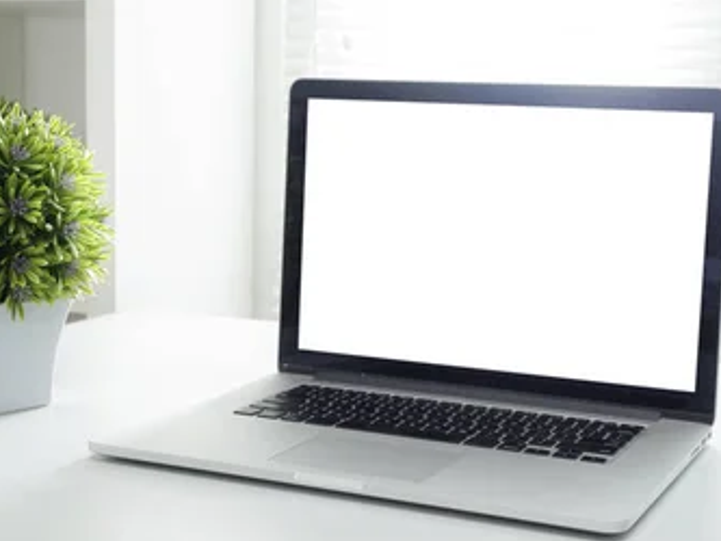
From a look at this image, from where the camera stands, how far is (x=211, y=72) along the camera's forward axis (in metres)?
1.97

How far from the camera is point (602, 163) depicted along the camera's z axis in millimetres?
1109

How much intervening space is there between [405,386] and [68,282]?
31cm

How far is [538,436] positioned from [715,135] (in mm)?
294

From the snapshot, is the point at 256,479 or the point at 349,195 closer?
the point at 256,479

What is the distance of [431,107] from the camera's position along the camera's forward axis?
1.19 m

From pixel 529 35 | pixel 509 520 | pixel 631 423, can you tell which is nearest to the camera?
pixel 509 520

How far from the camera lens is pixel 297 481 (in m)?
0.93

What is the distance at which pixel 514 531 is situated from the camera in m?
0.86

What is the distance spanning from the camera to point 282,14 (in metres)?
2.09

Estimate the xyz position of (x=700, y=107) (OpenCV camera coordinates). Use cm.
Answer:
(29, -14, 106)

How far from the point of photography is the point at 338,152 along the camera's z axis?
4.00 ft

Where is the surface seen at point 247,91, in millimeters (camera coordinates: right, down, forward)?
(-182, -289, 2094)

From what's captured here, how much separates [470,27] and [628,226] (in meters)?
0.93

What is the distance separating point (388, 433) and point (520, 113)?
317 millimetres

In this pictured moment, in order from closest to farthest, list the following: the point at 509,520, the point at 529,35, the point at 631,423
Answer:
the point at 509,520 → the point at 631,423 → the point at 529,35

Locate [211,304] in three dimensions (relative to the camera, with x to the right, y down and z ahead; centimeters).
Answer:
(-23, 5, 203)

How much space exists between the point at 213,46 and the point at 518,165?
94cm

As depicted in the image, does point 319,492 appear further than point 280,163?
No

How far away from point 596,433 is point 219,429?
301mm

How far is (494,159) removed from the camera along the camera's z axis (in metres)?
1.16

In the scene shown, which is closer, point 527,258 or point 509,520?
point 509,520

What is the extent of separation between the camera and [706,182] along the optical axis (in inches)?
41.9
